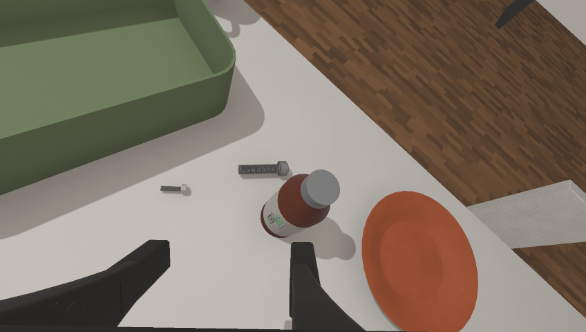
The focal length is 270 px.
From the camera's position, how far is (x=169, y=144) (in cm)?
31.6

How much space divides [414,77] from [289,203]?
2.033m

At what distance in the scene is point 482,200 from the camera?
171.5 cm

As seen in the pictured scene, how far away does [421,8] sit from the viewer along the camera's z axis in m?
2.333

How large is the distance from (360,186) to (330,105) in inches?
5.20

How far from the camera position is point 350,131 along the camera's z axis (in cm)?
41.3

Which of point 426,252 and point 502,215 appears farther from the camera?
point 502,215

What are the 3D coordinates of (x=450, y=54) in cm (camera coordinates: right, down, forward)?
(128.2, -90.1, 221.5)

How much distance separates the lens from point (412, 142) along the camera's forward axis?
1.704 metres

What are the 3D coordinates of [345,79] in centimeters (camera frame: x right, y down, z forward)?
(32.7, -53.9, 170.9)

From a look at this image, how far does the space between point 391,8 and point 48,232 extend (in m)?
2.544

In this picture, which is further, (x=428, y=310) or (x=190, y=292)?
(x=428, y=310)

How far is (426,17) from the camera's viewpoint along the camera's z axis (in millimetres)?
2301

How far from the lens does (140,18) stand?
361mm

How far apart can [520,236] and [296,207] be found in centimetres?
165.7

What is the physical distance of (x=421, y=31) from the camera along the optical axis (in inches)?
86.55
